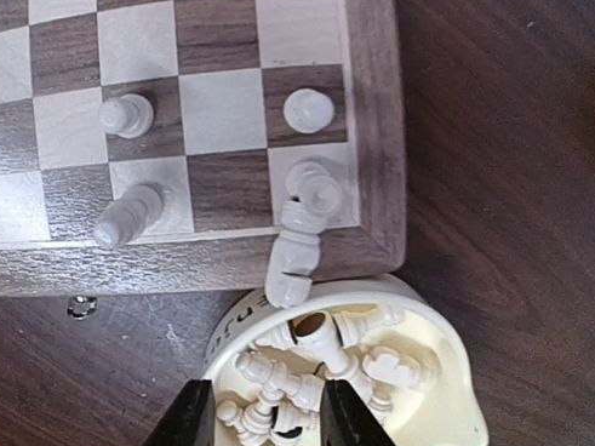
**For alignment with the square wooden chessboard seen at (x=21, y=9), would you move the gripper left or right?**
Left.

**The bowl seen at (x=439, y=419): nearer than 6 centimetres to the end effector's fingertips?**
No.

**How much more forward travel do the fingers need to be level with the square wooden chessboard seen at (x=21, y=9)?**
9.3 centimetres.

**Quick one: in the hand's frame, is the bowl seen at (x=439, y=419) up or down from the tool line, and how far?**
8.9 centimetres down.

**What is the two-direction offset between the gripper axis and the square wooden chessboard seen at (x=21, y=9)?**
10.0 centimetres to the left, 9.6 centimetres up.

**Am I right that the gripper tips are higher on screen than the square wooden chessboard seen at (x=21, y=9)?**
No.

